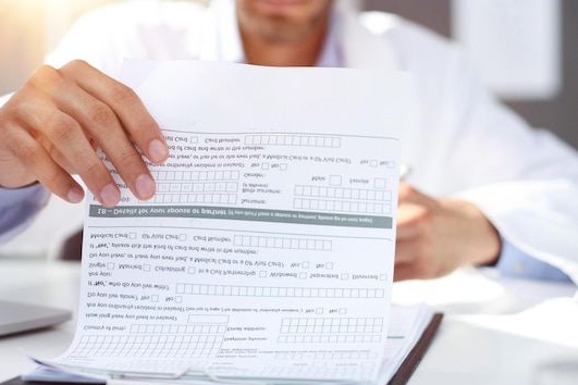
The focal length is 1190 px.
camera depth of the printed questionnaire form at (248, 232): 81.3 cm
